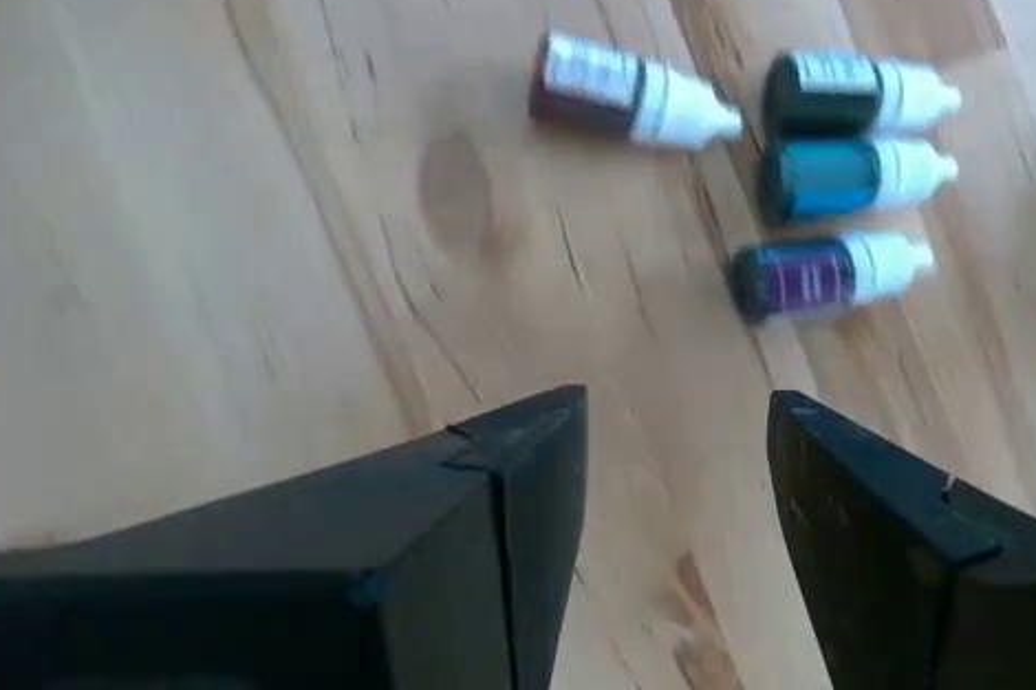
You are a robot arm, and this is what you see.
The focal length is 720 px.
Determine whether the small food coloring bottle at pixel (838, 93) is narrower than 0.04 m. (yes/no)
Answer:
yes
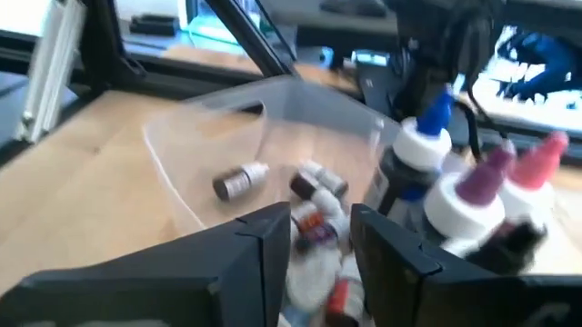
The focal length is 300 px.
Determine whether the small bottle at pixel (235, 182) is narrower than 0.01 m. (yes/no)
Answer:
no
